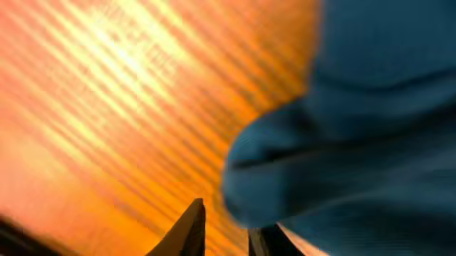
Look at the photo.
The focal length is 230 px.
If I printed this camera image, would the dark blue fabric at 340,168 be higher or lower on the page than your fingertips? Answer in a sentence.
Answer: In the camera image, the dark blue fabric at 340,168 appears higher than the fingertips.
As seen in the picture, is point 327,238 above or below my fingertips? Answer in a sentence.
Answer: Point 327,238 appears below the fingertips in the picture.
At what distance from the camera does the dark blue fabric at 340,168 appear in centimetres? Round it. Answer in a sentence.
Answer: I'd say 8 cm.
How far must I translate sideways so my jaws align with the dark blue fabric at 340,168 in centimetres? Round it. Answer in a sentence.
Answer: It's 4 cm to the right.
